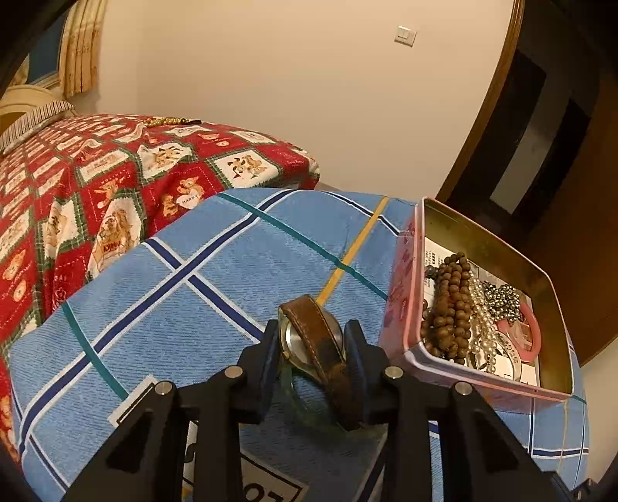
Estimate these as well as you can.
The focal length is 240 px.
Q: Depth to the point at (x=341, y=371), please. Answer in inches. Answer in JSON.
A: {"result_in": 4.0}
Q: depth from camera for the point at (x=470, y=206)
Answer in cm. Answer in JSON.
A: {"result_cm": 215.2}
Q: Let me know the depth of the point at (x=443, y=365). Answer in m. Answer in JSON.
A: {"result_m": 0.092}
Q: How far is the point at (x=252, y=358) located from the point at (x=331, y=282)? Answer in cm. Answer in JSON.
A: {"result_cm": 8.5}
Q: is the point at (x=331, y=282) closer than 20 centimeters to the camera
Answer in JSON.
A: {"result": true}
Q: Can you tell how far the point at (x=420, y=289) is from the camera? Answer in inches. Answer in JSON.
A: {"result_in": 4.5}
